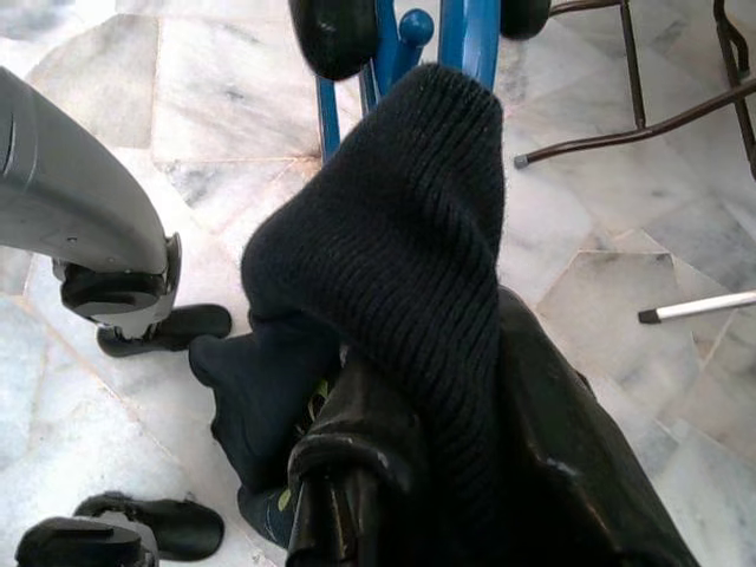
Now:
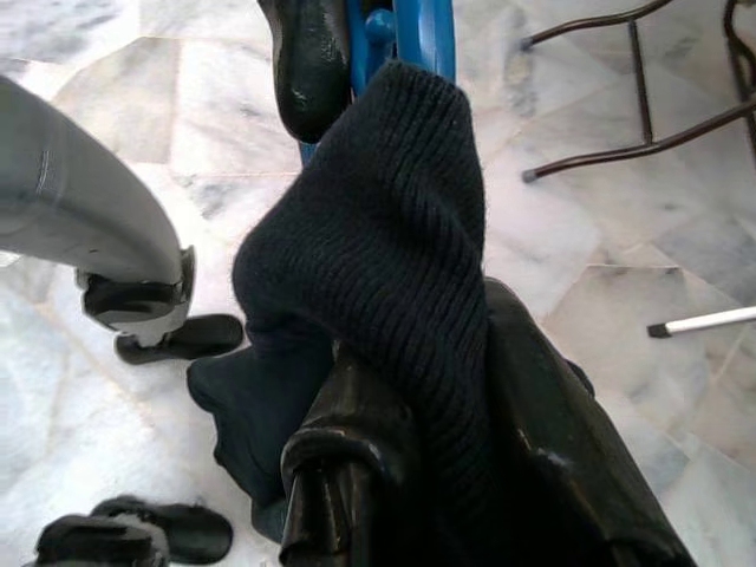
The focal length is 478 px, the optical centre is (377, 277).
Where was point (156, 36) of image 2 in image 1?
[134, 13]
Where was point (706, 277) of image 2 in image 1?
[695, 263]
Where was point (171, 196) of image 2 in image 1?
[154, 182]
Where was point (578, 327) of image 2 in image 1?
[569, 314]
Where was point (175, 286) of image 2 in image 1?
[160, 276]
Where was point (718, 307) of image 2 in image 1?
[707, 293]
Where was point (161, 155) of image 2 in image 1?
[142, 139]
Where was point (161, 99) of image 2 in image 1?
[140, 80]
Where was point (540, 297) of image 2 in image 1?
[531, 283]
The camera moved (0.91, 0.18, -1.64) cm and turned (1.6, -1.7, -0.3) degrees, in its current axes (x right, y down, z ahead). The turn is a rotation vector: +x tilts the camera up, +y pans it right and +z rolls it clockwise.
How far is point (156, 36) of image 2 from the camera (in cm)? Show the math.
Match in image 1: (134, 13)
Lens distortion: small
Without the rotation = (134, 13) rotated by (-1.6, 1.7, 0.3) degrees = (156, 33)
Shift in y = 33 - 36 = -3 px, too small to triangulate
Estimated depth ≈ 102.6 cm
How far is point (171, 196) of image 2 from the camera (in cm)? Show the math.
Match in image 1: (154, 182)
Lens distortion: small
Without the rotation = (154, 182) rotated by (-1.6, 1.7, 0.3) degrees = (173, 196)
Shift in x = 173 - 171 = 2 px, too small to triangulate
Estimated depth ≈ 87.3 cm
